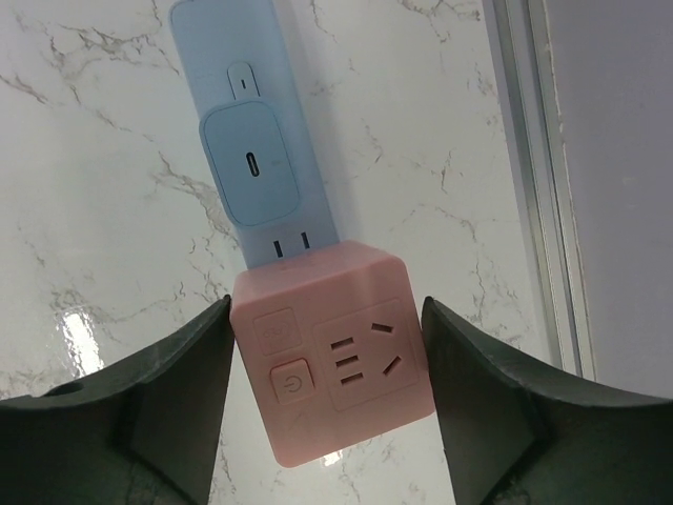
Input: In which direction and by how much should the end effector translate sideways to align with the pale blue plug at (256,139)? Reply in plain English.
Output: The lateral shift required before the jaws line up with the pale blue plug at (256,139) is 2.5 cm to the left.
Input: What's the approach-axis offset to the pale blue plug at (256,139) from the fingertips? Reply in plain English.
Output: The forward offset of the pale blue plug at (256,139) from the gripper's fingertips along the tool axis is 4.1 cm.
